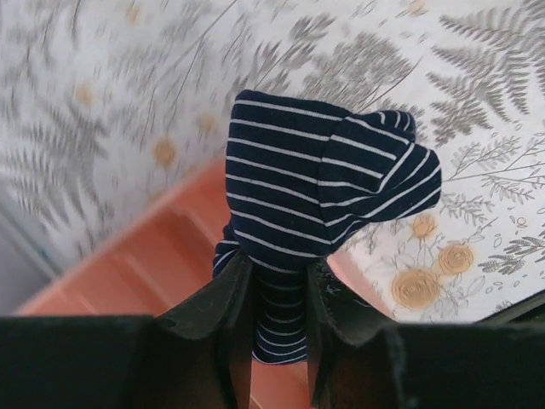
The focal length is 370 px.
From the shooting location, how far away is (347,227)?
11.8 centimetres

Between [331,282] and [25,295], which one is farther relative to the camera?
[25,295]

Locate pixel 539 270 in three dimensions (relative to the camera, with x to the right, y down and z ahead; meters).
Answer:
(0.215, 0.053, 0.283)

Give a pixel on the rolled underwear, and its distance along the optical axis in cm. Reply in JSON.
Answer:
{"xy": [323, 170], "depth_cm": 11.2}

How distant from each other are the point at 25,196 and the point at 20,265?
77mm

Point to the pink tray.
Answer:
(148, 256)

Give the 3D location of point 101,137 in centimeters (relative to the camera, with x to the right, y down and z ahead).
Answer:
(-14.5, -5.7, 31.7)

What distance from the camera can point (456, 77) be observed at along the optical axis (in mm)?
256

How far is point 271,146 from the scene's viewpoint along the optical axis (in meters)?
0.115

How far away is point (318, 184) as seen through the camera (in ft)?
0.371

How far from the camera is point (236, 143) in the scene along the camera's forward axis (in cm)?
11.8

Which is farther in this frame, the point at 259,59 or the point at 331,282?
the point at 259,59

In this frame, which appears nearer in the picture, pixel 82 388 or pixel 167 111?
pixel 82 388

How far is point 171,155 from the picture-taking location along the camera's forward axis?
1.018 ft

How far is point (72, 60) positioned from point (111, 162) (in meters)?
0.086

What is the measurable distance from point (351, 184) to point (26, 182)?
1.115ft

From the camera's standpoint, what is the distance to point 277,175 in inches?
4.55

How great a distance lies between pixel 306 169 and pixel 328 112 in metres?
0.019

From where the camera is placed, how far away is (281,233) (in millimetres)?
118
